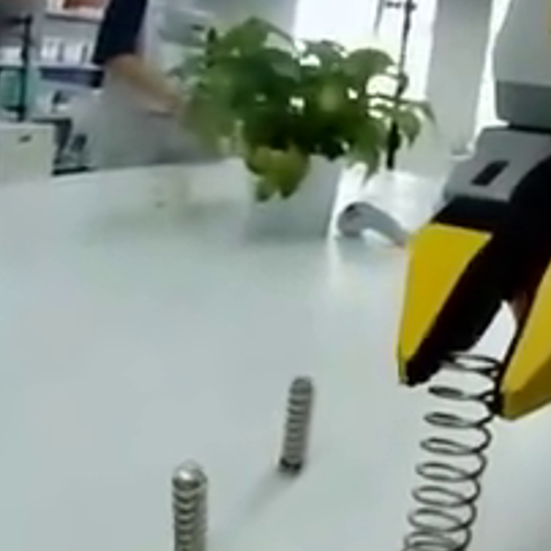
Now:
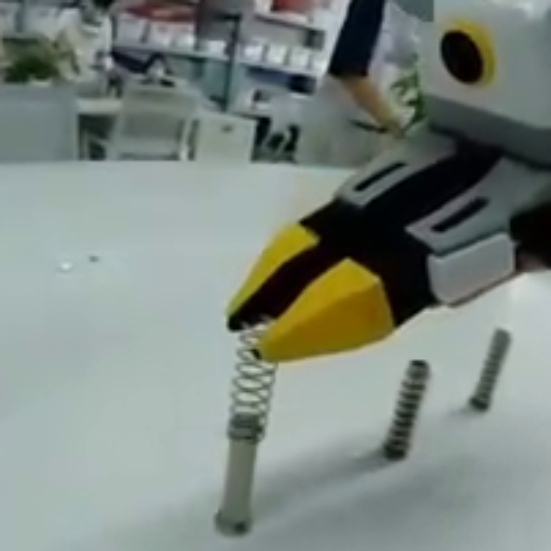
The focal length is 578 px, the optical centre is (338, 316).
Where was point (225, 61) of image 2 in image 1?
[20, 67]
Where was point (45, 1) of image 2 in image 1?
out of view
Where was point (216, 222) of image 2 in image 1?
out of view
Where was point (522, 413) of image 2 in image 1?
[345, 466]
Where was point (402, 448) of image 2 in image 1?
out of view
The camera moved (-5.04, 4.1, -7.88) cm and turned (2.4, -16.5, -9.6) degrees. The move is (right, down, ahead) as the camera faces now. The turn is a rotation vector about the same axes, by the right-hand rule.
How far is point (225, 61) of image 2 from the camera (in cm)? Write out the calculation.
Same point in image 1: (20, 67)
Lens distortion: too large to triangulate
Depth by eye ≈ 399.0 cm
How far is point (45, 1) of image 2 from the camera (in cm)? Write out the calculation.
Same point in image 1: out of view, so can't triangulate
Depth by eye ≈ 407.3 cm
